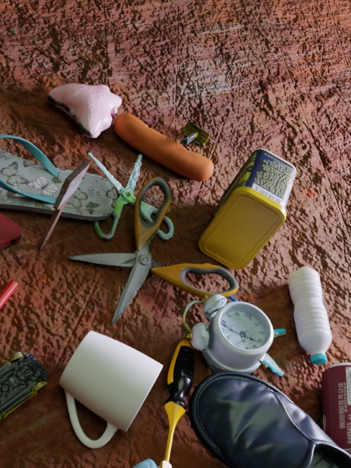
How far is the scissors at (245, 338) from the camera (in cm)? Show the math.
Opposite edges: (208, 333), (286, 333)
Physical span across the view ~ 10.0 cm
Span in pixels = 286 - 208 = 78 px
Focal length ~ 630 px
Depth = focal length * physical span / span in pixels = 630 * 10.0 / 78 = 80.8 cm
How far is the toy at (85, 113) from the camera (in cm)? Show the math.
Opposite edges: (57, 86), (105, 130)
Physical span across the view ~ 9.4 cm
Span in pixels = sqrt((105 - 57)**2 + (130 - 86)**2) = 65 px
Depth = focal length * physical span / span in pixels = 630 * 9.4 / 65 = 91.1 cm
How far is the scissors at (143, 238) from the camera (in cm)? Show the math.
Opposite edges: (149, 182), (231, 295)
Physical span across the view ~ 18.2 cm
Span in pixels = sqrt((231 - 149)**2 + (295 - 182)**2) = 140 px
Depth = focal length * physical span / span in pixels = 630 * 18.2 / 140 = 81.9 cm
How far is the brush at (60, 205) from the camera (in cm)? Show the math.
Opposite edges: (87, 161), (38, 249)
Physical span across the view ~ 11.8 cm
Span in pixels = sqrt((87 - 38)**2 + (249 - 161)**2) = 101 px
Depth = focal length * physical span / span in pixels = 630 * 11.8 / 101 = 73.6 cm
